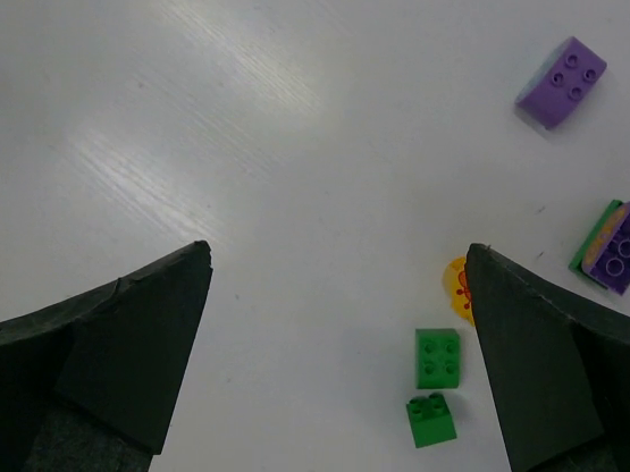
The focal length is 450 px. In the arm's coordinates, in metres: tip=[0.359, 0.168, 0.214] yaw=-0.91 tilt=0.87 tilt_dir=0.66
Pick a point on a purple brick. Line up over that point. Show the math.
Purple brick: pixel (561, 82)
Spot straight below the gripper: (348, 218)
Offset right in the picture ≈ 0.149 m
Offset up in the picture ≈ 0.097 m
Picture right, in the arm's axes = (cos(yaw), sin(yaw)) = (cos(-0.91), sin(-0.91)) = (0.614, -0.790)
Picture up, in the arm's axes = (-sin(yaw), cos(yaw)) = (0.790, 0.614)
Move = offset right × picture right + offset up × picture up = 0.149 × (0.614, -0.790) + 0.097 × (0.790, 0.614) = (0.168, -0.058) m
Target = tip + move = (0.359, 0.168) + (0.168, -0.058) = (0.527, 0.110) m
Length of the move = √(0.168² + (-0.058)²) = 0.178 m
Lined up already (within 0.02 m)? 0.178 ≥ 0.02, so no
